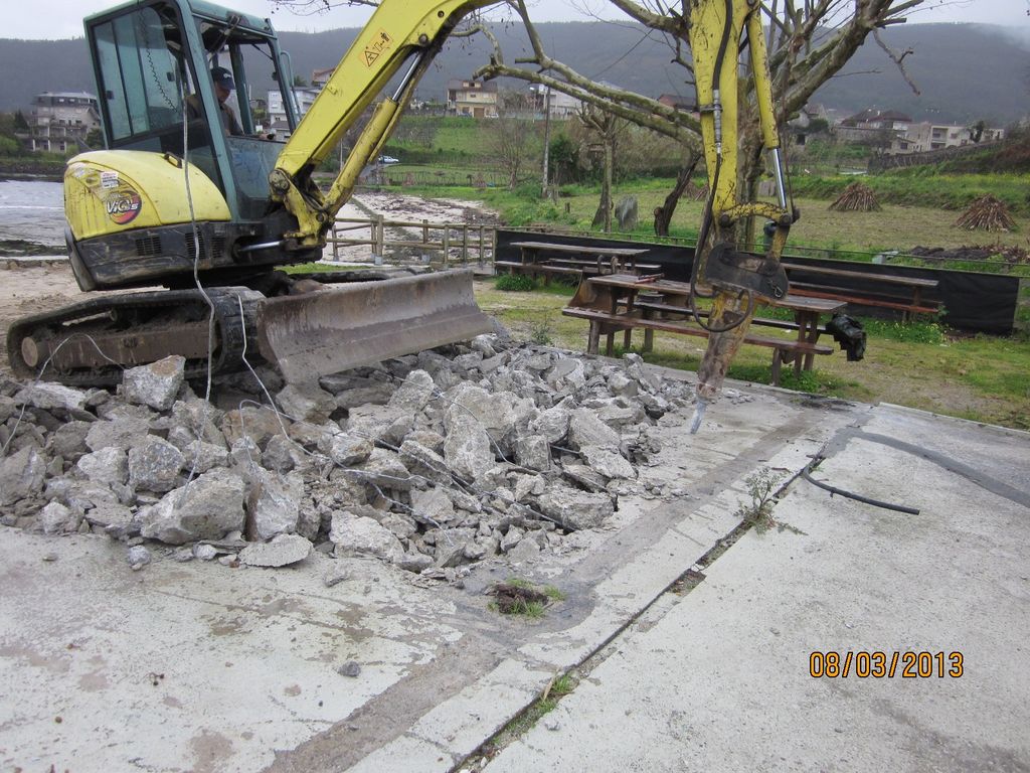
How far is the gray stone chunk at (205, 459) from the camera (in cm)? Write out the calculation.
Opposite edges: (182, 455), (228, 455)
Actual size ≈ 26.6 cm
Apparent size = 228 − 182 = 46 px
Focal length ≈ 780 px
Depth = focal length × actual size / apparent size = 780 × 26.6 / 46 = 451.0 cm
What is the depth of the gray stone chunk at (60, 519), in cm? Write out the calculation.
Opposite edges: (39, 518), (82, 518)
Actual size ≈ 22.9 cm
Apparent size = 82 − 39 = 43 px
Depth = focal length × actual size / apparent size = 780 × 22.9 / 43 = 415.4 cm
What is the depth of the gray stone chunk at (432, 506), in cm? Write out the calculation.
Opposite edges: (411, 506), (453, 506)
Actual size ≈ 24.2 cm
Apparent size = 453 − 411 = 42 px
Depth = focal length × actual size / apparent size = 780 × 24.2 / 42 = 449.4 cm
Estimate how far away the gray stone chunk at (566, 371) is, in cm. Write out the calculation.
Opposite edges: (545, 378), (586, 378)
Actual size ≈ 35.5 cm
Apparent size = 586 − 545 = 41 px
Depth = focal length × actual size / apparent size = 780 × 35.5 / 41 = 675.4 cm
